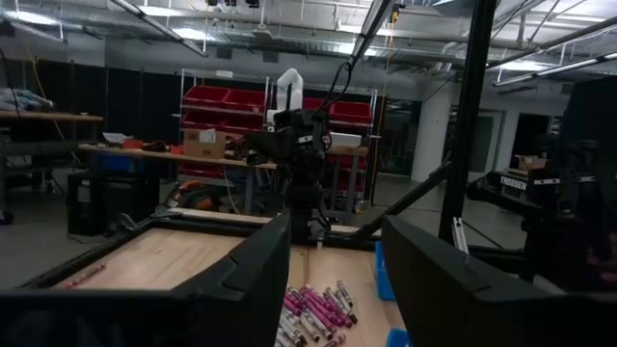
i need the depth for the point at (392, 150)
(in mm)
The point at (392, 150) sits about 4599 millimeters away.
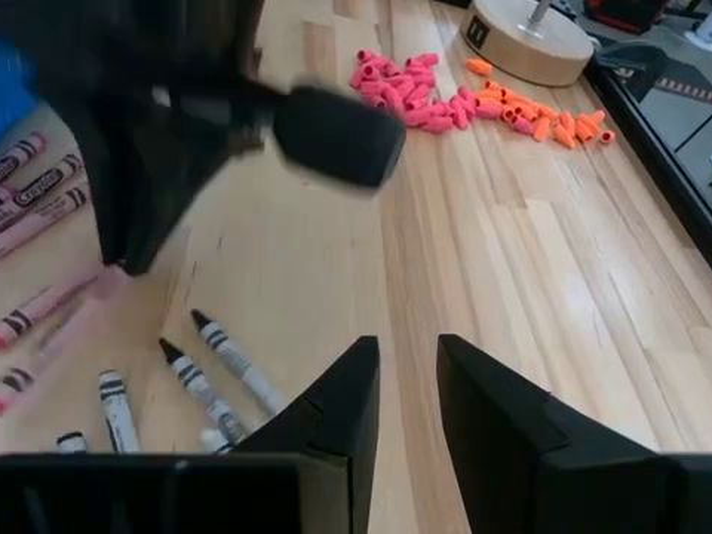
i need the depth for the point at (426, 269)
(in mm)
The point at (426, 269) sits about 283 millimeters away.
